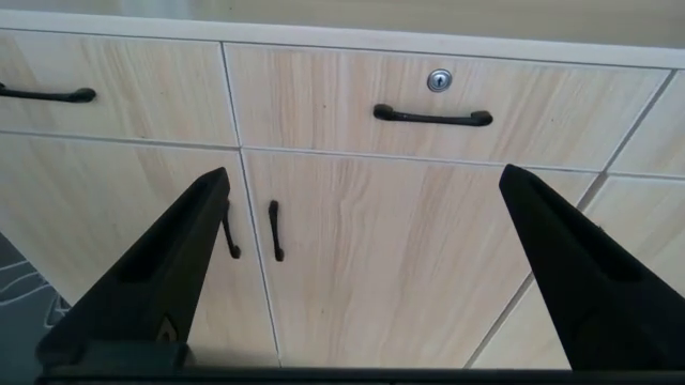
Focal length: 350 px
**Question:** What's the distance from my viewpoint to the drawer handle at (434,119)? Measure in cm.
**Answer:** 37.9 cm

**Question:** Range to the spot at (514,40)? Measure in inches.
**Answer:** 13.0 in

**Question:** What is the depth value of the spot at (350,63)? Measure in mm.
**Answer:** 355 mm

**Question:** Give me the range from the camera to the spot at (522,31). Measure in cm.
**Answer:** 34.2 cm

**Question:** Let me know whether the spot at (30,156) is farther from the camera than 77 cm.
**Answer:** no

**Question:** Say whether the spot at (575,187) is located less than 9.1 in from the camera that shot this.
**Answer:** no

